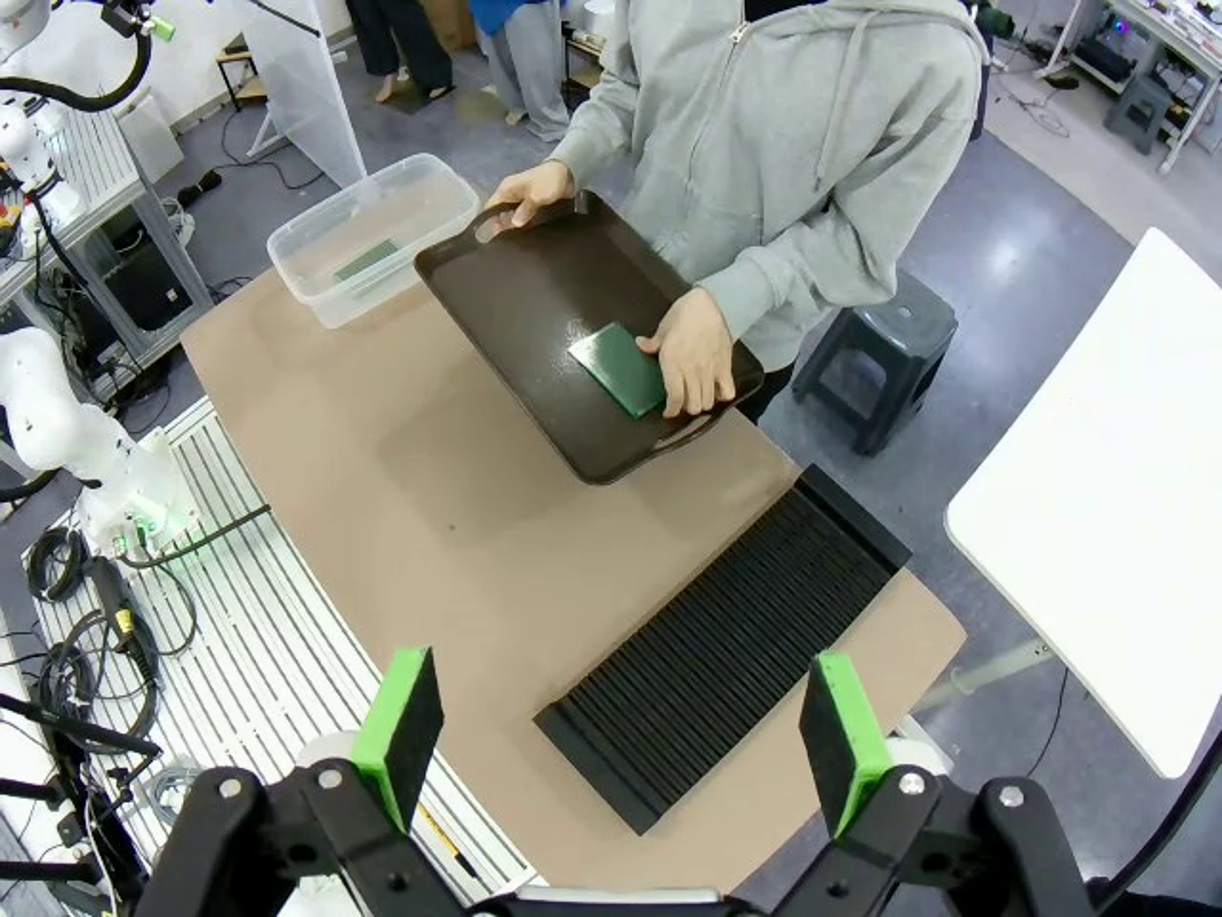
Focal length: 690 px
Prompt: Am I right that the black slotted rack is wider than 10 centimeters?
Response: yes

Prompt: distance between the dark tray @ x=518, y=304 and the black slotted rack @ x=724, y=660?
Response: It's about 49.6 centimeters.

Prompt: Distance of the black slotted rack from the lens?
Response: I'd estimate 78.0 centimeters.

